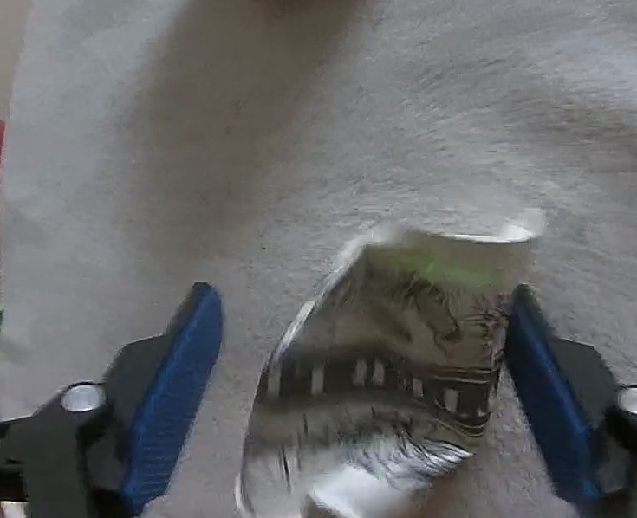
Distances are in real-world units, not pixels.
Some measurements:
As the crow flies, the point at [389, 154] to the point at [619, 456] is 10 cm.
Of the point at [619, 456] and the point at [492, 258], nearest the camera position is the point at [619, 456].
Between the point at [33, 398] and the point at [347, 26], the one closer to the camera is the point at [347, 26].
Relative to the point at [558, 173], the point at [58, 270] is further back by 10 cm.
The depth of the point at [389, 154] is 15 cm.
